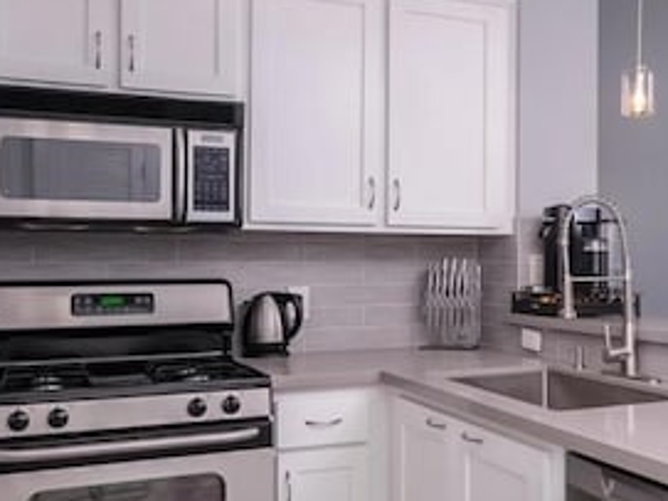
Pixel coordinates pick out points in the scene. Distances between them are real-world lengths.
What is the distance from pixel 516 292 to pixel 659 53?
1.40 metres

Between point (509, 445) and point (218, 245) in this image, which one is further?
point (218, 245)

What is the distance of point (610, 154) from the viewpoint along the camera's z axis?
3.55 meters

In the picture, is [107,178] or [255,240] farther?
[255,240]

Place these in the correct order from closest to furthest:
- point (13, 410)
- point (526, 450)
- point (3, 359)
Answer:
point (526, 450) → point (13, 410) → point (3, 359)

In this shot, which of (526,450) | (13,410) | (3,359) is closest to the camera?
(526,450)

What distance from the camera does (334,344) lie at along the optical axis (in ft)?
10.7

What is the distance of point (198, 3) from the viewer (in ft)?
9.24

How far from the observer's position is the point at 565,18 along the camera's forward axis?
10.4 feet

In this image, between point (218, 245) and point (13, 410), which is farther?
point (218, 245)

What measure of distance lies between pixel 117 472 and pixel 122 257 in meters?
0.91

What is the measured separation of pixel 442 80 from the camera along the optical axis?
3059 mm

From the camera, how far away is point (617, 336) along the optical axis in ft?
7.93

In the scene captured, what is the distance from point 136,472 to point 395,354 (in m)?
1.06

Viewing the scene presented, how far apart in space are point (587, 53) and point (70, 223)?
6.33ft

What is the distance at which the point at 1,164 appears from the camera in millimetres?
2604

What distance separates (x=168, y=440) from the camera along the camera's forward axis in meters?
2.40

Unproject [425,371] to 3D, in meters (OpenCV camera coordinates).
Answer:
(0.28, 0.37, 2.60)

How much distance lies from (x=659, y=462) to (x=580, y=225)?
167cm

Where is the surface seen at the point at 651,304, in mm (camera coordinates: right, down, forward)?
(1394, 239, 3628)

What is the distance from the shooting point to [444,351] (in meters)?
3.16

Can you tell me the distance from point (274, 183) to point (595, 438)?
1.59m

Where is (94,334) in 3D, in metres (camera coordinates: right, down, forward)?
(-0.72, 0.26, 2.82)
